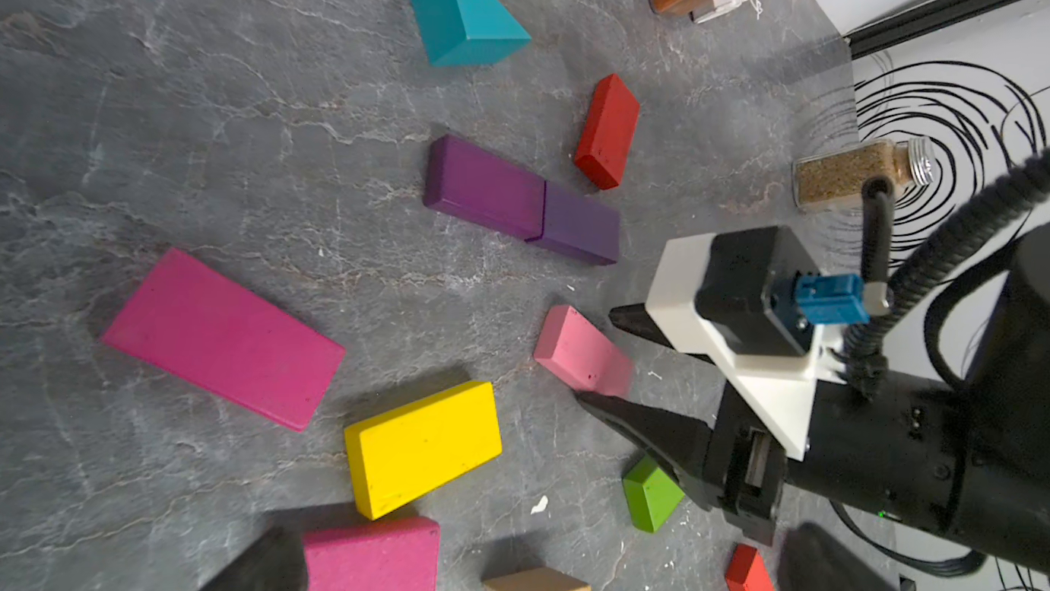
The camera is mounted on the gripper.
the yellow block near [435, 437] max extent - 61mm.
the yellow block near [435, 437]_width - 33mm.
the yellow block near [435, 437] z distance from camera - 198mm.
